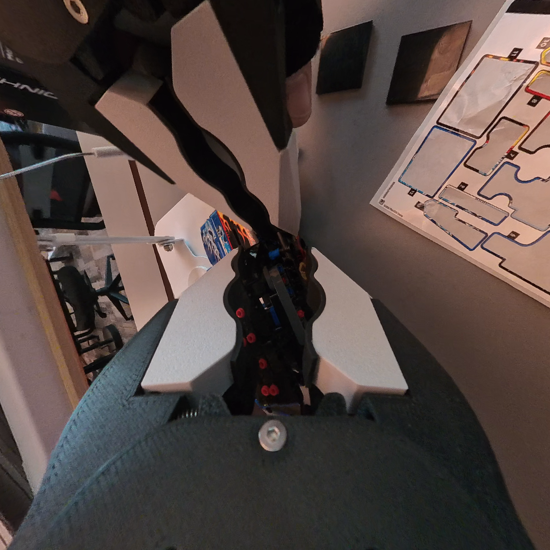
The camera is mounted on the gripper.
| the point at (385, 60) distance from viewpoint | 5.5 in |
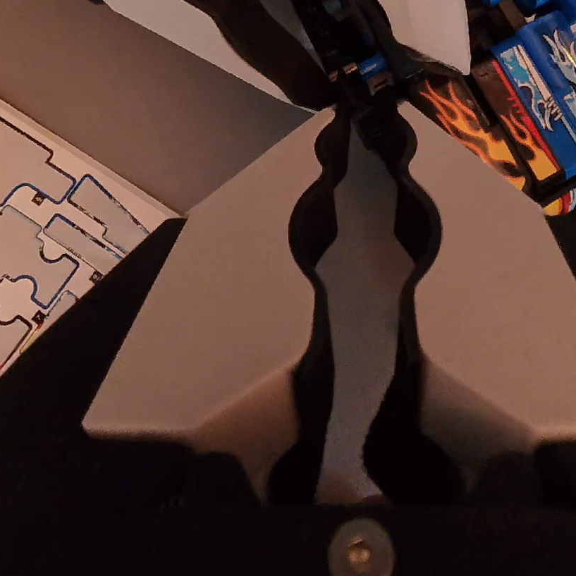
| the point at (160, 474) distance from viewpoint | 2.7 in |
